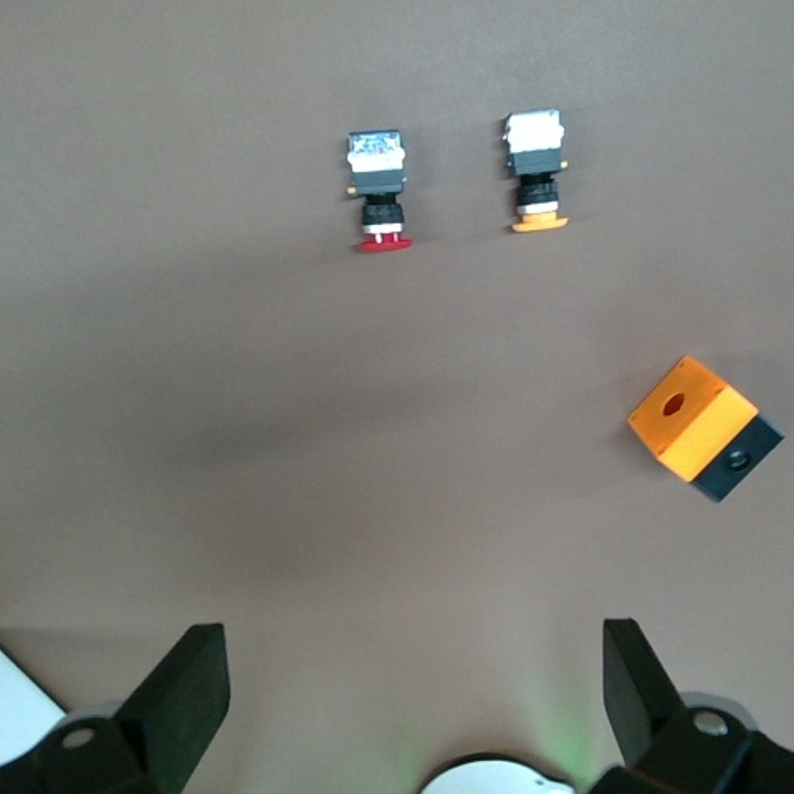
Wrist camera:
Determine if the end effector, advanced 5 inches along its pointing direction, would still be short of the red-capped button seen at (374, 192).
Yes.

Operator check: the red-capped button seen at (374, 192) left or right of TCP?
left

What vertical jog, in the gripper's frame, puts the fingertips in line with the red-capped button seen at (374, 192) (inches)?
up: 6.5

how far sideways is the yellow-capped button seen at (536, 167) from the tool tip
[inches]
right: 2.6

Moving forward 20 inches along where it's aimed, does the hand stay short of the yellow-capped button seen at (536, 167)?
No.

